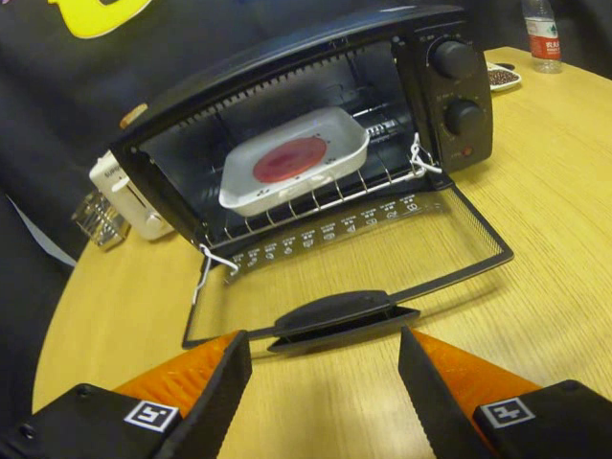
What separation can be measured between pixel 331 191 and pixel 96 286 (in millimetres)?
434

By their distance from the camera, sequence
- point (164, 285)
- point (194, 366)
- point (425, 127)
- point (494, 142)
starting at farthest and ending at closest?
point (164, 285) > point (494, 142) > point (425, 127) > point (194, 366)

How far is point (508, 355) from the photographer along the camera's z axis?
0.157 meters

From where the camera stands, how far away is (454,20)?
0.549 ft

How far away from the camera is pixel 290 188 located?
0.263m

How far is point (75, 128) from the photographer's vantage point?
1.982ft

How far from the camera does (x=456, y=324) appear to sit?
7.51 inches

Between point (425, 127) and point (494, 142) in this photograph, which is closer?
point (425, 127)

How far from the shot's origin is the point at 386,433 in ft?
0.498

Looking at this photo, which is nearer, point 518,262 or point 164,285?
point 518,262

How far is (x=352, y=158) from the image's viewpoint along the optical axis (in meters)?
0.254

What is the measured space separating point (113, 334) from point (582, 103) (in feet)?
2.483

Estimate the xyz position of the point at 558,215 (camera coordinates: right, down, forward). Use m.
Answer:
(0.220, -0.012, 0.210)

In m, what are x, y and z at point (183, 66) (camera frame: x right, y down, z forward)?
(-0.282, -0.409, 0.573)

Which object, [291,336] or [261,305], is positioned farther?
[261,305]

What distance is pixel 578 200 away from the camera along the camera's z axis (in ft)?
0.679

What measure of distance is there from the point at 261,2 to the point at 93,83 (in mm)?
452

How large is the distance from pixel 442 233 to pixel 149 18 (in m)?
0.758

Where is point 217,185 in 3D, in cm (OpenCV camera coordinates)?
(-10.9, -6.1, 37.2)

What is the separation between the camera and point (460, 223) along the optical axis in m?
0.253

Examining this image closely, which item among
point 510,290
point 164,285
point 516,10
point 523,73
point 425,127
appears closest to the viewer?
point 510,290

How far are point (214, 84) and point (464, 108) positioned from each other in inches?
7.95

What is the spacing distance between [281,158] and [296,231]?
0.271 ft
